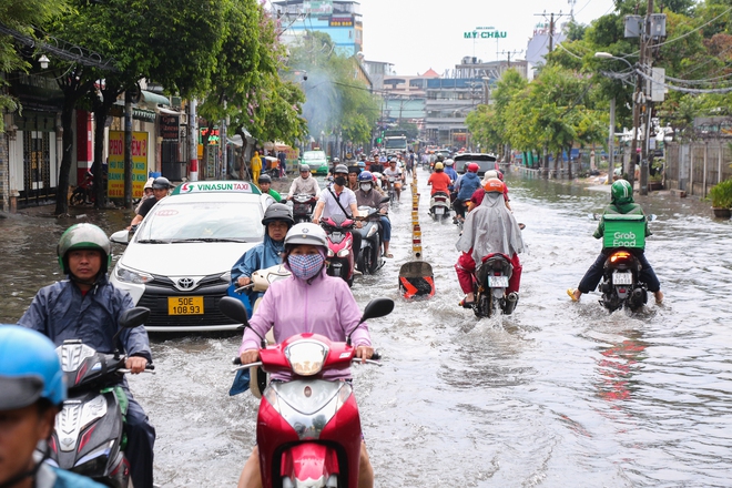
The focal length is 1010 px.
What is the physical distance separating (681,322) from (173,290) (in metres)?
5.90

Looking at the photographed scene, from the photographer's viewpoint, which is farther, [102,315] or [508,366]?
[508,366]

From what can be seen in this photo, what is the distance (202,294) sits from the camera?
10.3 meters

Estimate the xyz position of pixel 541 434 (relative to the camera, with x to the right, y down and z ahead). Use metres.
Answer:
(1.24, 1.35, 7.14)

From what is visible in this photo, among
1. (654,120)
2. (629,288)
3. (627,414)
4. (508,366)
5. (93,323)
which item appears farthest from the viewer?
(654,120)

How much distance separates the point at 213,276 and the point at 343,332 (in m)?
5.35

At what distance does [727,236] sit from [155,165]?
27.2 m

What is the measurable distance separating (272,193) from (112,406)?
38.3 feet

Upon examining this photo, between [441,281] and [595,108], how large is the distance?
178 feet

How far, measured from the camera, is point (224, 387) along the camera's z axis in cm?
840

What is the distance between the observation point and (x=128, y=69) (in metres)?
24.2

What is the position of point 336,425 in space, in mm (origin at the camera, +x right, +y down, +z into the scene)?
(-123, 757, 4211)

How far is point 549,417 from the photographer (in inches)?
299

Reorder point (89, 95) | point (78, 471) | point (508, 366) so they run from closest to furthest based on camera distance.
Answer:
point (78, 471)
point (508, 366)
point (89, 95)

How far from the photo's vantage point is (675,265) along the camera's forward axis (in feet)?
57.2

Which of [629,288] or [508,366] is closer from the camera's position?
[508,366]

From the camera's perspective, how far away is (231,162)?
53.1 meters

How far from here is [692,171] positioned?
1548 inches

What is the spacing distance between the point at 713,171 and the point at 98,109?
21.6 m

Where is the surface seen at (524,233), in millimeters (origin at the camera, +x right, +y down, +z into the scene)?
(3773, -252, 24094)

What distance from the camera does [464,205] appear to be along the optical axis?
76.4 ft

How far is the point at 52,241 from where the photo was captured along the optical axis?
64.7 ft

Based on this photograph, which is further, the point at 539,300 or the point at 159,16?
the point at 159,16
